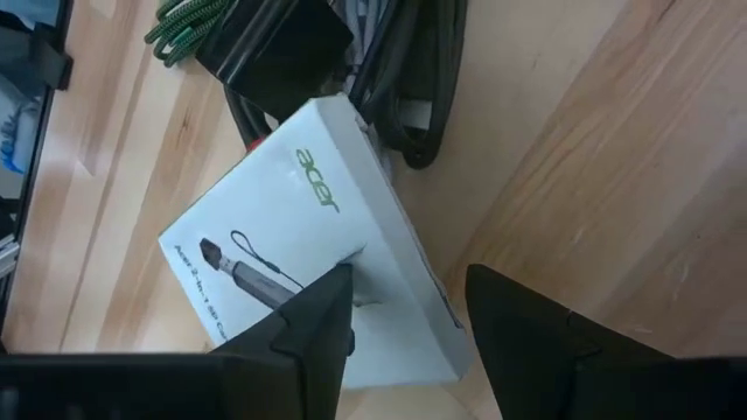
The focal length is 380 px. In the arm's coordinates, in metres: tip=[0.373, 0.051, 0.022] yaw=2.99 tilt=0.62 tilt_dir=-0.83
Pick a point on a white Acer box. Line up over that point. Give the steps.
White Acer box: pixel (315, 257)
Spot straight below the gripper: (411, 277)
Gap right in the image ≈ -0.023 m
Gap up in the image ≈ 0.006 m
Image right, in the arm's axes = (cos(yaw), sin(yaw)) = (cos(2.99), sin(2.99)) = (-0.989, 0.151)
Image up, in the arm's axes = (-sin(yaw), cos(yaw)) = (-0.151, -0.989)
Move = gap right × image right + gap up × image up = -0.023 × (-0.989, 0.151) + 0.006 × (-0.151, -0.989) = (0.022, -0.009) m
Goal = tip + move = (0.373, 0.051) + (0.022, -0.009) = (0.395, 0.042) m
Length of the move = √(0.022² + (-0.009)²) = 0.024 m
Lined up to begin with (within 0.02 m)? 0.024 ≥ 0.02, so no
